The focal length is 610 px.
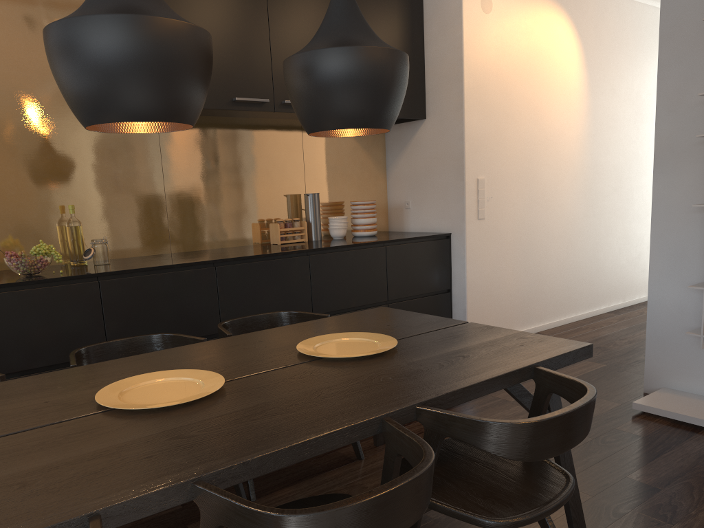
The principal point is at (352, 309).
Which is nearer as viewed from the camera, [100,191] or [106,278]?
[106,278]

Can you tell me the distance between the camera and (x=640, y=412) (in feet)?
10.6

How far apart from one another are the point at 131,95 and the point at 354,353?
1050mm

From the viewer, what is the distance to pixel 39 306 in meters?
2.87

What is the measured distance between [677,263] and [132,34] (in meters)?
2.94

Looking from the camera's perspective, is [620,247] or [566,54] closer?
[566,54]

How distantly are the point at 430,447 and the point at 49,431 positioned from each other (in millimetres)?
925

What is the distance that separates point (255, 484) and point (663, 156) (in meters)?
2.67

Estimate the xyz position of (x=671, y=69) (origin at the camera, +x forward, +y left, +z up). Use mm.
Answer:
(3131, -1645, 1239)

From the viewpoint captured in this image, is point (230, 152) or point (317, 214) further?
point (317, 214)

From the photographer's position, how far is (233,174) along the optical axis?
415 centimetres

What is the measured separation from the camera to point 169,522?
2.35 m

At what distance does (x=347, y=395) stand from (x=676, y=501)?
151 centimetres

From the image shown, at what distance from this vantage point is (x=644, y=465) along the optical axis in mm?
2620

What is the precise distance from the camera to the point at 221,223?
4.14m

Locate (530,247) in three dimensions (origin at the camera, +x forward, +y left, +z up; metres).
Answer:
(4.89, -1.43, 0.50)

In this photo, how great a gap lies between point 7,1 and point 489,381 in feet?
10.7

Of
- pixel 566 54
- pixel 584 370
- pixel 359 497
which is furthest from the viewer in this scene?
pixel 566 54

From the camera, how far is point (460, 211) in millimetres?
4404

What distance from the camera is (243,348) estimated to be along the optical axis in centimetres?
222

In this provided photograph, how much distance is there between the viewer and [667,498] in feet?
7.69

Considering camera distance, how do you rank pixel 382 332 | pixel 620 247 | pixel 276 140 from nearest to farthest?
pixel 382 332 < pixel 276 140 < pixel 620 247

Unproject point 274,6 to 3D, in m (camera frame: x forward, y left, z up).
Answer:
(3.67, 0.47, 1.83)
